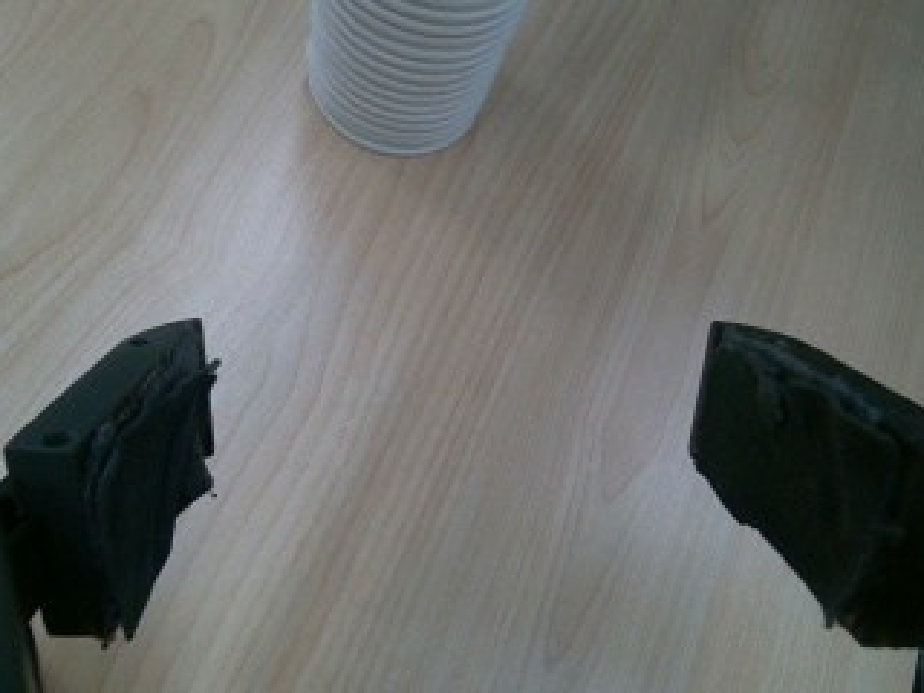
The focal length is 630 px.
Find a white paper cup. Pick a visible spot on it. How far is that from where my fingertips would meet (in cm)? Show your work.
Where the fingertips would meet: pixel (445, 358), depth ~ 11.2 cm
White paper cup: pixel (405, 53), depth ~ 19.7 cm
Ahead = object depth - fingertip depth = 19.7 - 11.2 = 8.5 cm
Right of the fingertips ~ -0.5 cm
Down from the fingertips ~ -9.4 cm
Total distance = sqrt(ahead**2 + right**2 + down**2) = sqrt(8.5**2 + (-0.5)**2 + (-9.4)**2) = 12.7 cm
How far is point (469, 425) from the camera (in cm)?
22.2
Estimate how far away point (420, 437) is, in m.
0.22
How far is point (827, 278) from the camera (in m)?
0.27
